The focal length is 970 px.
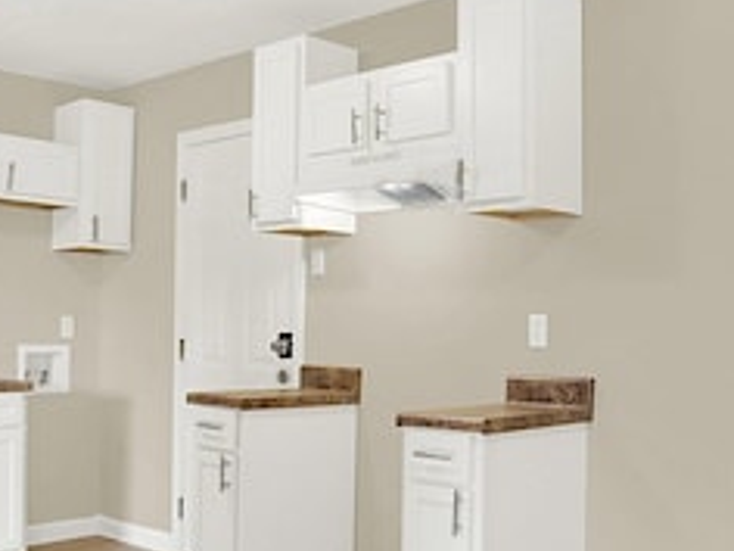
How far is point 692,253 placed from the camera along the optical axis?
3.31m

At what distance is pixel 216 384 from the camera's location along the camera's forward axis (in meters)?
5.05

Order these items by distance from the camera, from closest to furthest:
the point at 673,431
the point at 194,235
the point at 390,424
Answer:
1. the point at 673,431
2. the point at 390,424
3. the point at 194,235

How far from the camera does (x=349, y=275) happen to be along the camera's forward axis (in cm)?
445

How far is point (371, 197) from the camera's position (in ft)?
13.0

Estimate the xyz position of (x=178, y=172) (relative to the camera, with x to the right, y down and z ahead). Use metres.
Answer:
(-1.01, -0.54, 5.31)

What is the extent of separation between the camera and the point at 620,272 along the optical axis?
3482mm

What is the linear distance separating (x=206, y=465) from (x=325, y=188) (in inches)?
48.6

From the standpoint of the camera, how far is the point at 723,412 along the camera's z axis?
3.19m

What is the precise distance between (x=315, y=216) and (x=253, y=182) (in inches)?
13.3

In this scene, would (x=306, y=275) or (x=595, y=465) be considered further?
(x=306, y=275)

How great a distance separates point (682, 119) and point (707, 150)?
0.48 ft

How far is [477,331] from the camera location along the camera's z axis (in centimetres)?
392

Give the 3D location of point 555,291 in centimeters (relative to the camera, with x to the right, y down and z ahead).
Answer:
(71, 6, 367)

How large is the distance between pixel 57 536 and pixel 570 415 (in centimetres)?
337

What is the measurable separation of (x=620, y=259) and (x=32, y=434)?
352cm

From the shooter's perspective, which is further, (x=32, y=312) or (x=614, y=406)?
(x=32, y=312)

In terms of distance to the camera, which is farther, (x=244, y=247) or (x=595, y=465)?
(x=244, y=247)

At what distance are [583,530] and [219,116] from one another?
2872 mm

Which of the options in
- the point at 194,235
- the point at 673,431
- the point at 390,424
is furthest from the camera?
the point at 194,235

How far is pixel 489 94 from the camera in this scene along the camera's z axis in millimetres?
3496

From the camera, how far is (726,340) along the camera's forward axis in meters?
3.20

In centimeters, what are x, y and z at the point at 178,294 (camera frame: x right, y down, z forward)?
(-101, 11, 527)
